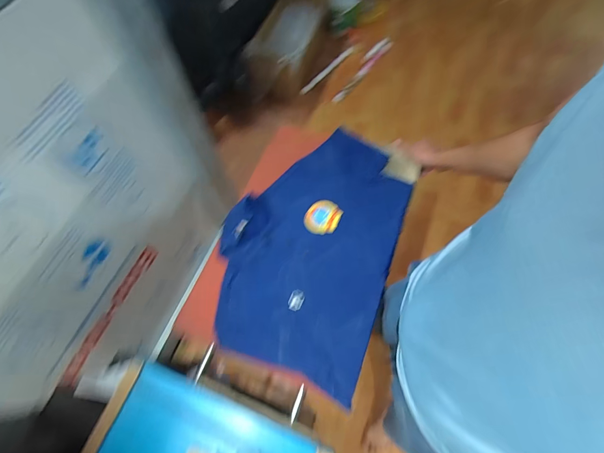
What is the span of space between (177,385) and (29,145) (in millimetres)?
534

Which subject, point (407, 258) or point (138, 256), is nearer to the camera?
point (138, 256)

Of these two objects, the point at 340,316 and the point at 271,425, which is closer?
the point at 271,425

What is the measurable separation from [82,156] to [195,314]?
598 mm

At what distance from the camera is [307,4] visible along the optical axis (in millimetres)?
1828

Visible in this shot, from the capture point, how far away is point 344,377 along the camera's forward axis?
620 mm

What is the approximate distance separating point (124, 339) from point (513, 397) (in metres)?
1.292

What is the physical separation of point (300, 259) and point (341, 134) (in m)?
0.339

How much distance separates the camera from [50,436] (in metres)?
0.595

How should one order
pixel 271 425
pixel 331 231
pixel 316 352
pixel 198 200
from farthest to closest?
pixel 198 200 > pixel 331 231 > pixel 316 352 > pixel 271 425

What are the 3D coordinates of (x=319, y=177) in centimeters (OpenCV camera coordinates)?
(4.4, -12.2, 79.1)

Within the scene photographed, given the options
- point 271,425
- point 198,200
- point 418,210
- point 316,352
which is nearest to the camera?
point 271,425

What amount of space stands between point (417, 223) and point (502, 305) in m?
1.383

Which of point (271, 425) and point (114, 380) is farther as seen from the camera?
point (114, 380)

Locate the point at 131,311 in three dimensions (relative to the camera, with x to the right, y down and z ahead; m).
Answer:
(-0.643, 0.322, 1.186)

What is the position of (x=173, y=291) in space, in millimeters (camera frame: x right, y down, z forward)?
(-521, 264, 1278)

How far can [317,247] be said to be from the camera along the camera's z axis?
73.1 centimetres

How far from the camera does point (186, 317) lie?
1.082m

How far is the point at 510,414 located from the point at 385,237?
1.624ft

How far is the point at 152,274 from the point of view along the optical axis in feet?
3.922

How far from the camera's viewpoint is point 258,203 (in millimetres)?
765

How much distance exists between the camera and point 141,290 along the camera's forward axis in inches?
46.92

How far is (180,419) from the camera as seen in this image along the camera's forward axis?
0.557 meters
